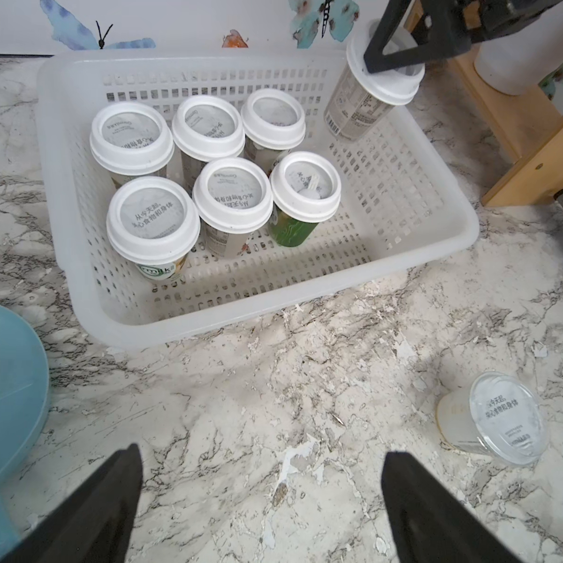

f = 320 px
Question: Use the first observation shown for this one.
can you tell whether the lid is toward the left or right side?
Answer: Left

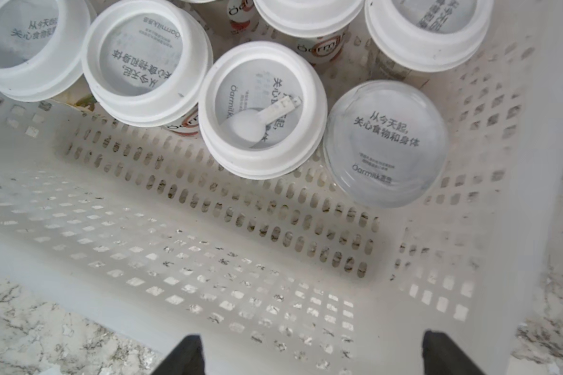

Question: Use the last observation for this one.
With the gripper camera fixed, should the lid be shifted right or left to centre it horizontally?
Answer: Left

